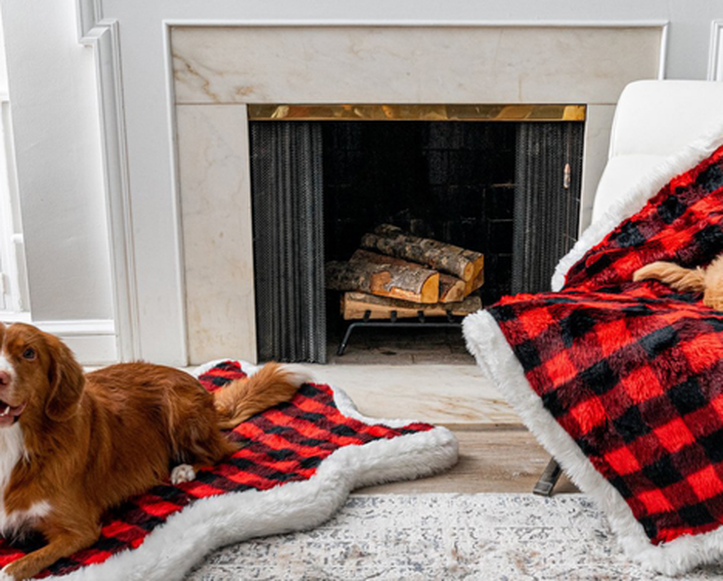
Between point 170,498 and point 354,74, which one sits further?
point 354,74

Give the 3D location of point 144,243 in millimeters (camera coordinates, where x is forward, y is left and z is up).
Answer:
(2962, 733, 156)

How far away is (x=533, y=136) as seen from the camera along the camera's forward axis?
2.92m

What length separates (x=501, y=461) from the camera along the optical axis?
211 centimetres

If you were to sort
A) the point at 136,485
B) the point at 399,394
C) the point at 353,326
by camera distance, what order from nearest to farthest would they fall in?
the point at 136,485 → the point at 399,394 → the point at 353,326

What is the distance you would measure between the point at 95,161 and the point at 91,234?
0.25 meters

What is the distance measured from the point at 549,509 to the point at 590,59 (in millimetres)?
1622

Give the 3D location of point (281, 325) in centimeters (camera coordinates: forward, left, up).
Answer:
(306, 28, -13)

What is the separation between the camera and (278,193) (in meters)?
2.97

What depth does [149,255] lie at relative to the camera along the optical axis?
2.97 m

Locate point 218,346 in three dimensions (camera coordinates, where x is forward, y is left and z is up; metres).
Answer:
(3.04, 0.50, -0.20)

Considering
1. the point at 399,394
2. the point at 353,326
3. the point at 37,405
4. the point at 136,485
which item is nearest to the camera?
the point at 37,405

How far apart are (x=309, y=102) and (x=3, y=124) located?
1.16 metres

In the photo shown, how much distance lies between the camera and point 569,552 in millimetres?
1621

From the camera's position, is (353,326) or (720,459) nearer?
(720,459)

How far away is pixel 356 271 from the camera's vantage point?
3186 mm

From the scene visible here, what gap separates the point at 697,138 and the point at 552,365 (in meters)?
0.96

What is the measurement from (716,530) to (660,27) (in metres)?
1.83

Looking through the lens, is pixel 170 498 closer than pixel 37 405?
No

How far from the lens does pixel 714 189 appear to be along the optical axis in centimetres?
218

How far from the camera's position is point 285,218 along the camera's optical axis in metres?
2.98

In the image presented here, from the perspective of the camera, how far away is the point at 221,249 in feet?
9.78

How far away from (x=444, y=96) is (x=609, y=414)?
5.02 feet
